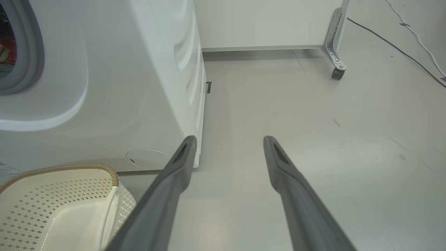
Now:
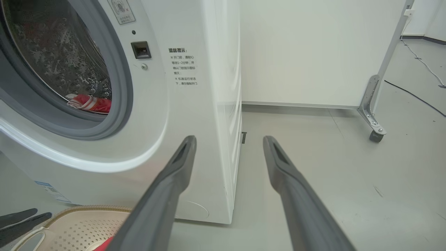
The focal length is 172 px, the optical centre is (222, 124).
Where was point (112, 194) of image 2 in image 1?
[64, 156]
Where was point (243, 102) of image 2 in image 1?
[204, 50]
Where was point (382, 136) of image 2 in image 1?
[343, 72]
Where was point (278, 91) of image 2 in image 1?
[241, 33]
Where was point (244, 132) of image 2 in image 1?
[208, 82]
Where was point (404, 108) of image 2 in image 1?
[365, 46]
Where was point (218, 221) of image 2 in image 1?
hidden
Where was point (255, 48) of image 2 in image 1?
out of view
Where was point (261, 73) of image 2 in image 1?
[221, 11]
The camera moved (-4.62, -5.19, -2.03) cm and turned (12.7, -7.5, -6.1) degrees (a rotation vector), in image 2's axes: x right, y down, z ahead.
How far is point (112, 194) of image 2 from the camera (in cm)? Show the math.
Same point in image 1: (64, 156)
Lens distortion: too large to triangulate
Depth ≈ 42.6 cm
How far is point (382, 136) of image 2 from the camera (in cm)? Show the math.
Same point in image 1: (343, 72)
Lens distortion: too large to triangulate
Depth ≈ 65.5 cm
